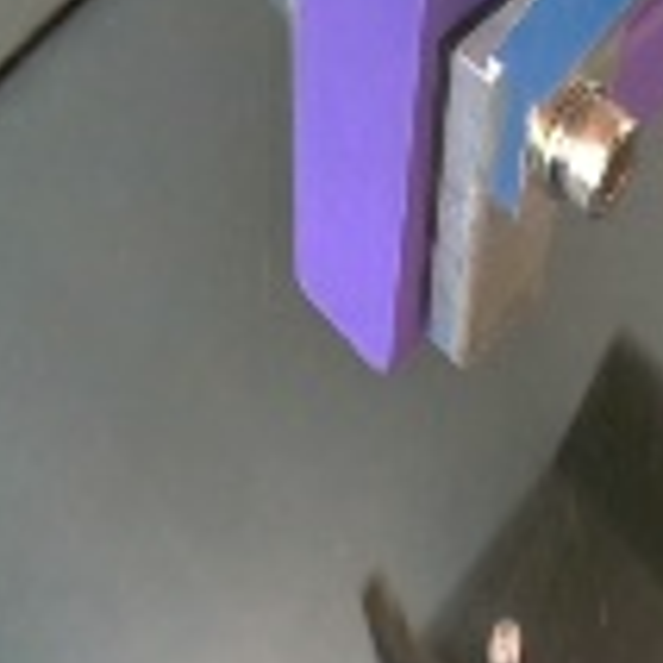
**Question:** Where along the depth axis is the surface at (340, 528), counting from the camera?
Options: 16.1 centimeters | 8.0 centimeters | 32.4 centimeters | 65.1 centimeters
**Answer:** 32.4 centimeters

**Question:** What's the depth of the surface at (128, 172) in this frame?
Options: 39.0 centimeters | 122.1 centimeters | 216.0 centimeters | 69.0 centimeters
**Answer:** 39.0 centimeters

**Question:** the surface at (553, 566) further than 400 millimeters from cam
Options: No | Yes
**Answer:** No

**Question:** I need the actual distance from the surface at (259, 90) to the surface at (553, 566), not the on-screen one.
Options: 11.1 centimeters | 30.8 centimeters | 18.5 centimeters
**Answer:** 18.5 centimeters

